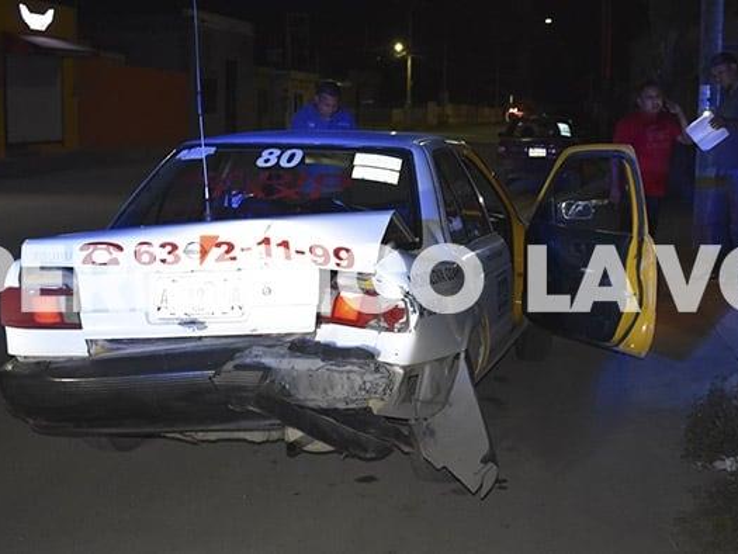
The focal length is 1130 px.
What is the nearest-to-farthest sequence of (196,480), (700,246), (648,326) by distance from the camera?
(196,480)
(648,326)
(700,246)

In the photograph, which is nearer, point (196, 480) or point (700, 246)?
point (196, 480)

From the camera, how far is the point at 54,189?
79.3 feet

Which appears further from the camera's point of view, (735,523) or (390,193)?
(390,193)

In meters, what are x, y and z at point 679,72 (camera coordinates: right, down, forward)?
(7.70, -5.07, 27.71)

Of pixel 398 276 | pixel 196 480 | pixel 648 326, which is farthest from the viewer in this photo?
pixel 648 326

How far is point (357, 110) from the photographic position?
2844 inches

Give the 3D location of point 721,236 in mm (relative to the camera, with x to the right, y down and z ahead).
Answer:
(3466, -394, 10973)

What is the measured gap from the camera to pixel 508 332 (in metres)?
6.85

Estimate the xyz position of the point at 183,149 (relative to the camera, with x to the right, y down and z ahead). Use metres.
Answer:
(-1.05, -0.72, 6.40)

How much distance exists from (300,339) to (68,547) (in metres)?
1.32

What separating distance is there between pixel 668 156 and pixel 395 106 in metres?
70.7

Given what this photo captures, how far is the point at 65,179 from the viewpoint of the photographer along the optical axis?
2745cm

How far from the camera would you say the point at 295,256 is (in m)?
4.81

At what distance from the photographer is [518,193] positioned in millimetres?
22370

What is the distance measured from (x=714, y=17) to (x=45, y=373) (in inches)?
339

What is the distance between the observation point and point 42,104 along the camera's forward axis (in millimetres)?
34015

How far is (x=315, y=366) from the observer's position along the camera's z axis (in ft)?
15.2

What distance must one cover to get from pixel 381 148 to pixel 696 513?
2.45 m

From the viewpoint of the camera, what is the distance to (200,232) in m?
4.93

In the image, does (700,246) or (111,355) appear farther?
(700,246)

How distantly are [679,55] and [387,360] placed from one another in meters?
25.3

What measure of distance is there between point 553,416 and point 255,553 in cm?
271
